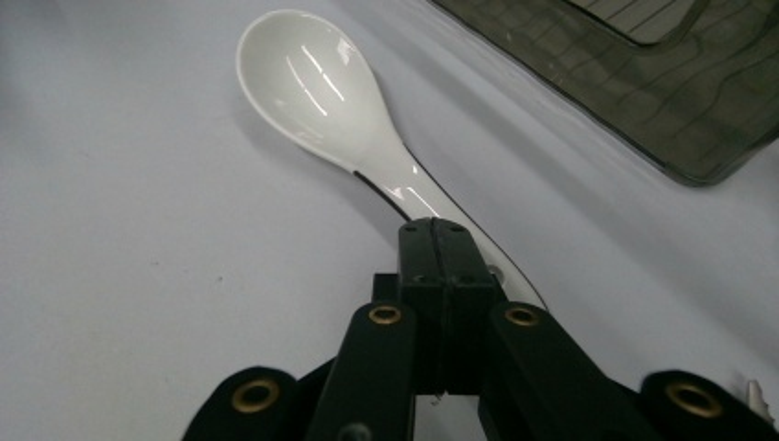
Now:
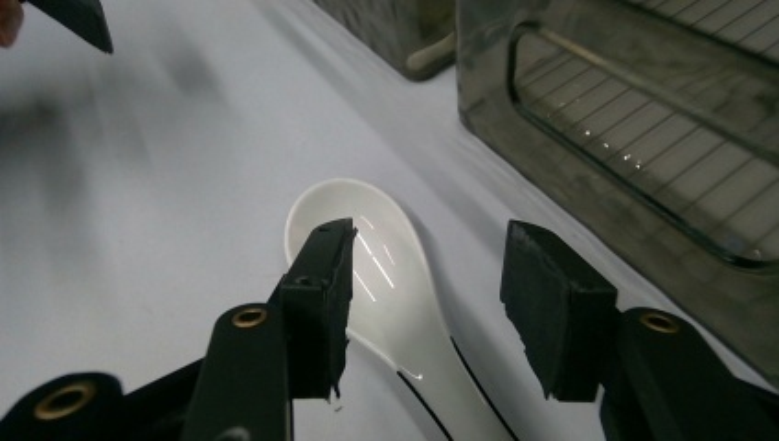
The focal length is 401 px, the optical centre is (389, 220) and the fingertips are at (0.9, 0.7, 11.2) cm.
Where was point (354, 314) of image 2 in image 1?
[302, 124]
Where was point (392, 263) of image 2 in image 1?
[343, 81]
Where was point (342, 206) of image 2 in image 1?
[292, 41]
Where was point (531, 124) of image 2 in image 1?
out of view
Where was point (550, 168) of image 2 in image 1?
[491, 18]
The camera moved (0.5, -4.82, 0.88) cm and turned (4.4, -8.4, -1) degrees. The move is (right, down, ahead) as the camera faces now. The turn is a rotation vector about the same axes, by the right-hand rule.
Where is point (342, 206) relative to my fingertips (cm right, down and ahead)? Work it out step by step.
In image 1: (292, 41)
Lens distortion: small
With the camera's turn undone = (292, 41) rotated by (-4.4, 8.4, 1) degrees = (357, 79)
Disparity in y = 79 - 206 = -127 px
Pixels from centre = 79 - 220 = -141 px
Depth = (focal length × move down - pixels from centre × move ahead) / disparity = (401 × (-4.82) - (-141) × 0.88) / (-127) = (-1932.82 - (-124.08)) / (-127) = -1808.74 / (-127) = 14.2 cm
Right of the camera = (x - centre x) × depth / focal length = (342 - 389) × 14.2 / 401 = -1.7 cm
Down from the camera = (y - centre y) × depth / focal length = (206 - 220) × 14.2 / 401 = -0.5 cm
Offset = (right, down, depth) - fingertips = (-1.7, -0.5, 14.2) - (0.9, 0.7, 11.2) = (-2.6, -1.2, 3.0) cm
Would the fingertips close on that exact spot? no
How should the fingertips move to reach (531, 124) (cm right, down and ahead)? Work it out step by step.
In image 1: out of view, so can't triangulate
Depth ≈ 13.1 cm
Right of the camera = (x - centre x) × depth / focal length = (531 - 389) × 13.1 / 401 = 4.6 cm
Down from the camera = (y - centre y) × depth / focal length = (124 - 220) × 13.1 / 401 = -3.1 cm
Offset = (right, down, depth) - fingertips = (4.6, -3.1, 13.1) - (0.9, 0.7, 11.2) = (3.7, -3.8, 1.9) cm
Would the fingertips close on that exact spot? no
